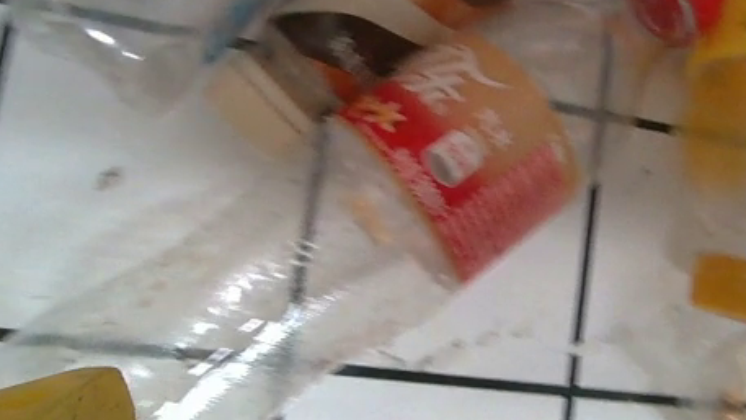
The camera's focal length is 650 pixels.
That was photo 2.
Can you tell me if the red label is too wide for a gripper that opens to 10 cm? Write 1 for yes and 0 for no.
0
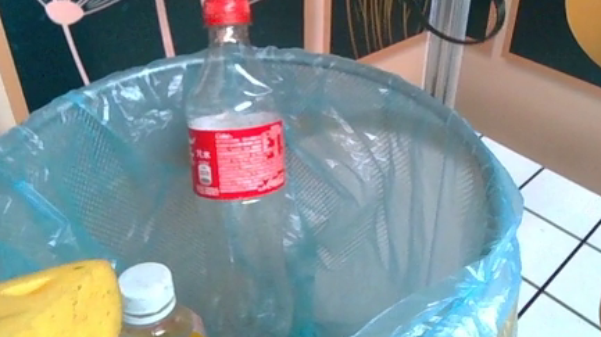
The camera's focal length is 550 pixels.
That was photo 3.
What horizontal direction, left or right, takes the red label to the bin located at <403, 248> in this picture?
Right.
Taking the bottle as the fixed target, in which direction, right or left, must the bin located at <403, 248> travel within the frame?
Left.
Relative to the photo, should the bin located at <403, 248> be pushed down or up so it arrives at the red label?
Up.
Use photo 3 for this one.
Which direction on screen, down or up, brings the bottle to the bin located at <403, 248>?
Down.
